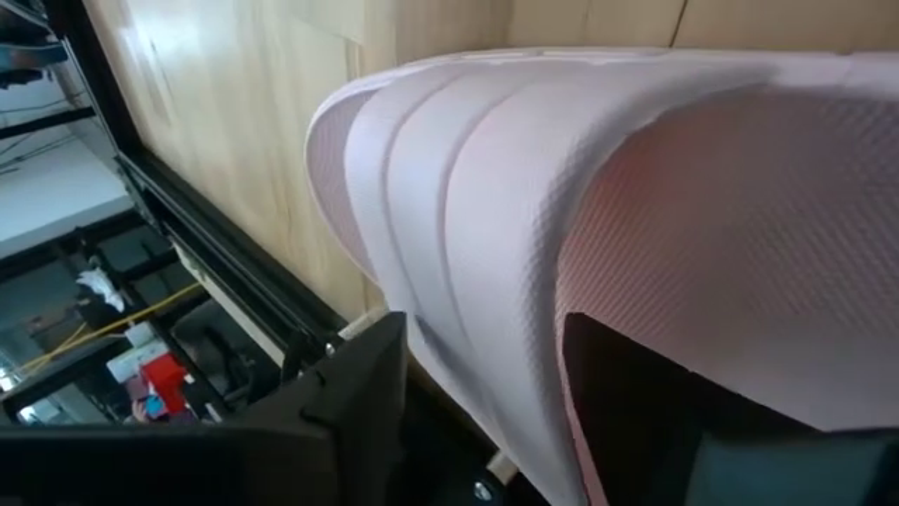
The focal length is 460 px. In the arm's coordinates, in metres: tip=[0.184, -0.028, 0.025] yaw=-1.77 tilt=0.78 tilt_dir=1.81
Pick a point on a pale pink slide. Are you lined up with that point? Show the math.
Pale pink slide: at (651, 189)
Where the gripper would land if it went straight down: (494, 336)
Error right in the image ≈ 0.017 m
Error up in the image ≈ 0.033 m
Image right, in the arm's axes = (cos(yaw), sin(yaw)) = (cos(-1.77), sin(-1.77)) = (-0.198, -0.980)
Image up, in the arm's axes = (-sin(yaw), cos(yaw)) = (0.980, -0.198)
Move = error right × image right + error up × image up = 0.017 × (-0.198, -0.980) + 0.033 × (0.980, -0.198) = (0.029, -0.023) m
New position = tip + move = (0.184, -0.028) + (0.029, -0.023) = (0.213, -0.051) m
Distance to move = √(0.029² + (-0.023)²) = 0.037 m
Lined up (within 0.02 m)? 0.037 ≥ 0.02, so no
